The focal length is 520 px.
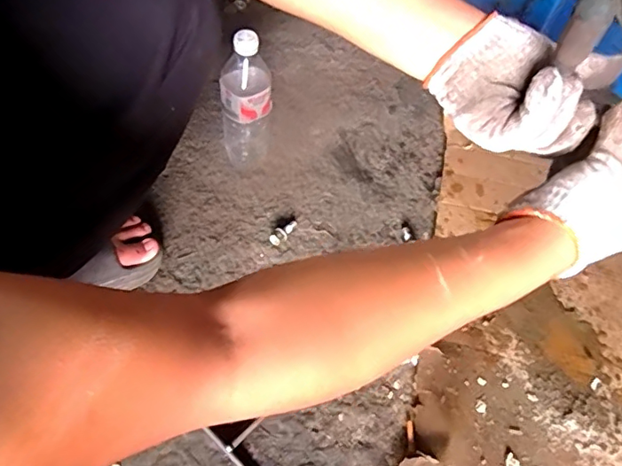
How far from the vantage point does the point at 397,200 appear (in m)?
0.803

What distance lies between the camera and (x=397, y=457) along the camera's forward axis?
578 mm

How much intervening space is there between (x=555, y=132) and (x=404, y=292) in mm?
165

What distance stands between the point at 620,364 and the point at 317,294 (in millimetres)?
505

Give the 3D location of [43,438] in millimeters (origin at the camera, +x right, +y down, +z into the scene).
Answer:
(-100, 76, 187)

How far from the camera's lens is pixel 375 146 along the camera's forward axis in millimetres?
870

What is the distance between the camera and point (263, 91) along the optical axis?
709 millimetres

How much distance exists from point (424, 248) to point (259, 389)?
0.503ft

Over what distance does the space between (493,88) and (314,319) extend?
0.207 m

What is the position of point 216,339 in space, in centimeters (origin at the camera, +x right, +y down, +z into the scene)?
(-5.3, 6.0, 28.5)

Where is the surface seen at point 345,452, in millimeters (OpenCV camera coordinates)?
(38, 244, 575)

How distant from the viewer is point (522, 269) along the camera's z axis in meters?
0.352

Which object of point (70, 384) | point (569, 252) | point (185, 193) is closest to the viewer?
point (70, 384)

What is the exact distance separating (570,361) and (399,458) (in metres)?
0.242

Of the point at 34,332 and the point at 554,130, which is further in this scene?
the point at 554,130

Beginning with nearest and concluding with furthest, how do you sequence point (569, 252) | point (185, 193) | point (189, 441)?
point (569, 252), point (189, 441), point (185, 193)

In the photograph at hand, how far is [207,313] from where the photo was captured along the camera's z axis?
29.9cm

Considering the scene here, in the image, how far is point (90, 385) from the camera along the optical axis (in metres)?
0.206

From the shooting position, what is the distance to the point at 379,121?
0.909 m

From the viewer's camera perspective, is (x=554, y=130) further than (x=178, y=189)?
No

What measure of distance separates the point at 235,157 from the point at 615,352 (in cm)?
58.0

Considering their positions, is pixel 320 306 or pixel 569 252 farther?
pixel 569 252

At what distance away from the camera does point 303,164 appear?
2.741 feet
